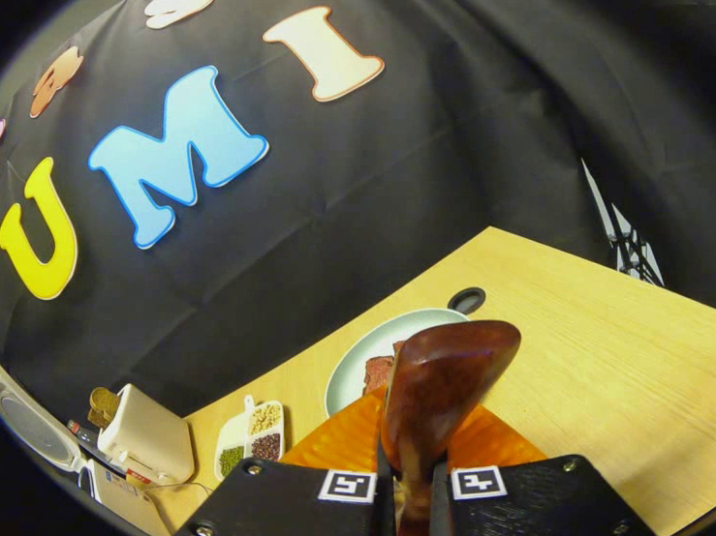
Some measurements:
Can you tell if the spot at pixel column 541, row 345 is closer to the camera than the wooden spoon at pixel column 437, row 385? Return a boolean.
False
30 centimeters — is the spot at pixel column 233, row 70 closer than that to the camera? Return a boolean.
False
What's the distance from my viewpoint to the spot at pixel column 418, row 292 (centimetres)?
48.4
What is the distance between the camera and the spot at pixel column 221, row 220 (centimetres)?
55.9
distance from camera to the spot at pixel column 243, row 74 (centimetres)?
49.5
